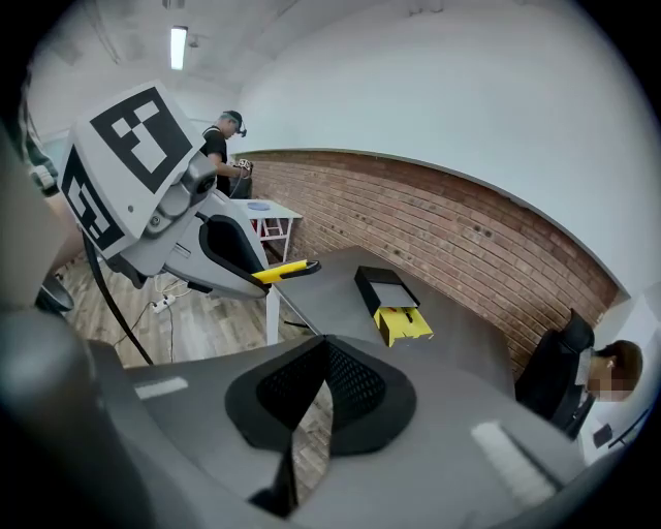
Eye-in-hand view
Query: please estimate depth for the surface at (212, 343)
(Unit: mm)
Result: 939 mm.
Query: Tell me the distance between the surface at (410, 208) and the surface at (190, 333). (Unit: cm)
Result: 186.2 cm.
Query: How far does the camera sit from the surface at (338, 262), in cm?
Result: 90.2 cm.
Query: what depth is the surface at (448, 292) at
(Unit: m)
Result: 0.846 m.
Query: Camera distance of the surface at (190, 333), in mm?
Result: 931 mm.
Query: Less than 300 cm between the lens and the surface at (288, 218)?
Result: Yes.
